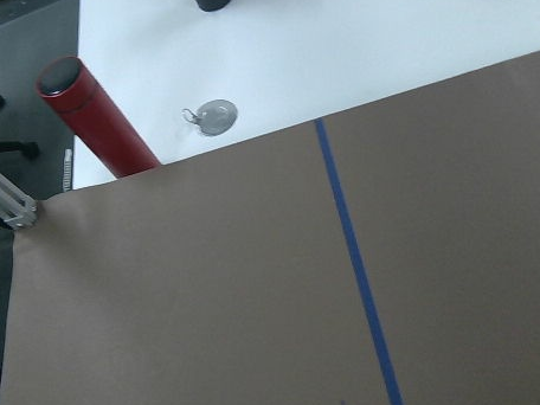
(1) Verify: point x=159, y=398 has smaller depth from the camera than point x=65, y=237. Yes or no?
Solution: Yes
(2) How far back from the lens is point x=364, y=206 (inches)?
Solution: About 22.3 inches
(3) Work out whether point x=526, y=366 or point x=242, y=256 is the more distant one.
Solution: Point x=242, y=256
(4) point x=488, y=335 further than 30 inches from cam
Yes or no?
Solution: No
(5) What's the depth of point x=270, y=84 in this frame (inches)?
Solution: About 31.7 inches
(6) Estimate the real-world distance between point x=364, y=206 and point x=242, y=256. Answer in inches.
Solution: About 5.3 inches
